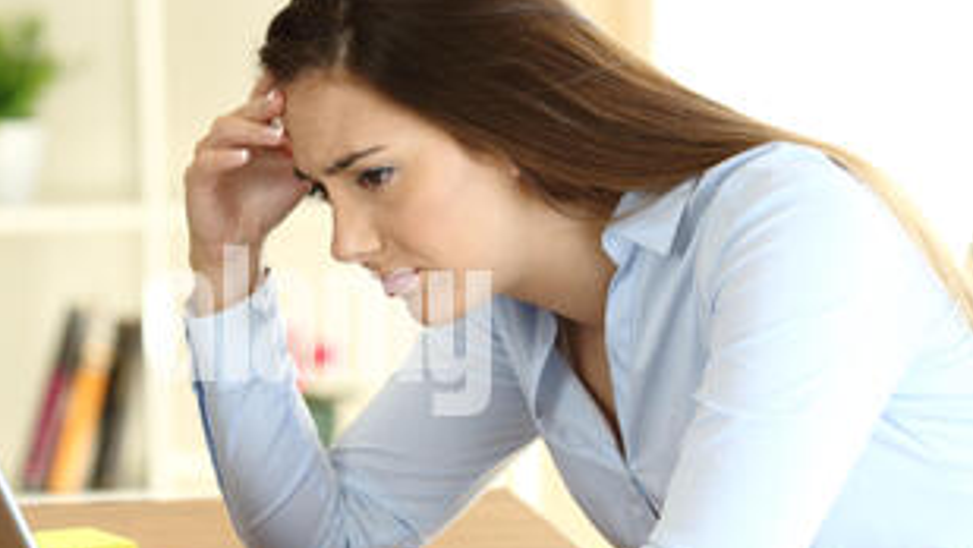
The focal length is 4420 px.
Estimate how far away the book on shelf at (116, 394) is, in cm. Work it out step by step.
Opposite edges: (135, 317), (101, 490)
Actual span ≈ 29.0 cm
Span in the image = √((135 - 101)² + (490 - 317)²) = 176 px
Depth = focal length × actual span / span in the image = 4420 × 29.0 / 176 = 728.3 cm
